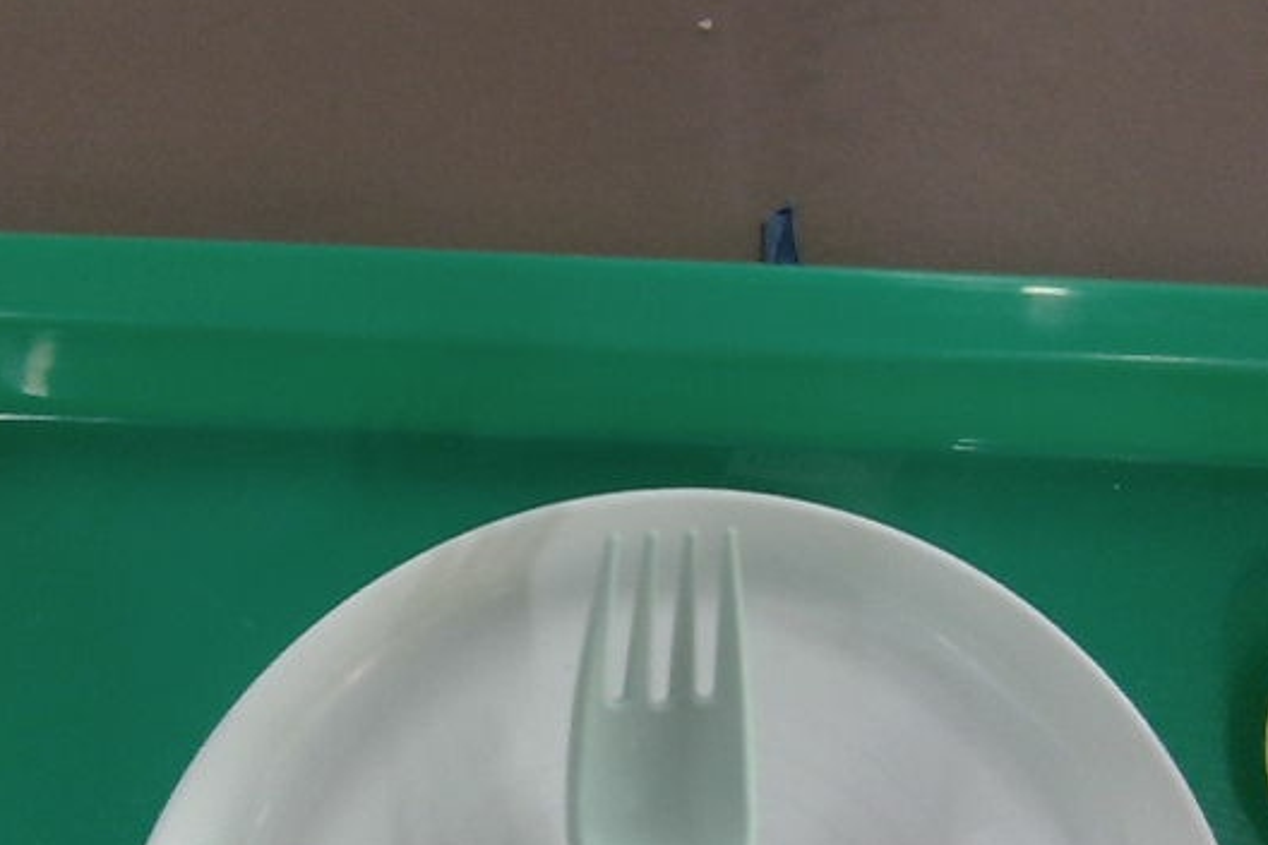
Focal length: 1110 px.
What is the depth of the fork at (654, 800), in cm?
17.7
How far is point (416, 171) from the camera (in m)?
0.213
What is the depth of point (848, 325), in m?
0.177
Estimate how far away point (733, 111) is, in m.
0.217
